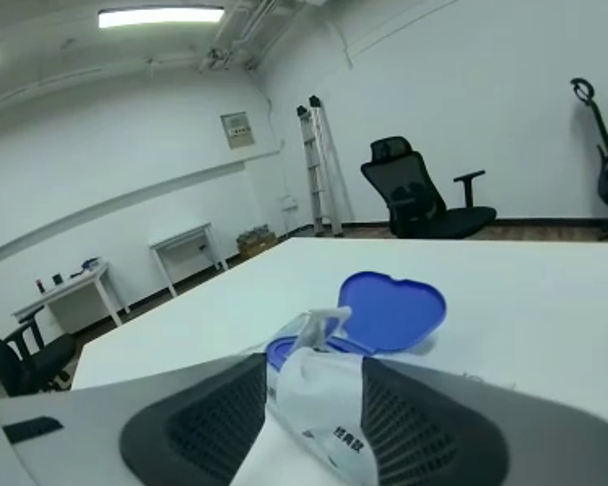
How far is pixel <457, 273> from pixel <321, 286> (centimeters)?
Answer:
Around 19.5 cm, point to point.
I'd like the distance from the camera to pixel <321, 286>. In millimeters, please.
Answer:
Roughly 374 mm.
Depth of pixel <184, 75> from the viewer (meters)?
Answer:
2.940 m from the camera.
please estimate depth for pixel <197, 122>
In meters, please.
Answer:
The camera is 3.131 m from pixel <197, 122>.
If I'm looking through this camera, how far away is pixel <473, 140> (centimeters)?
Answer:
Approximately 183.2 cm.
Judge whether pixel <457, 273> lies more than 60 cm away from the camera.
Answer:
No
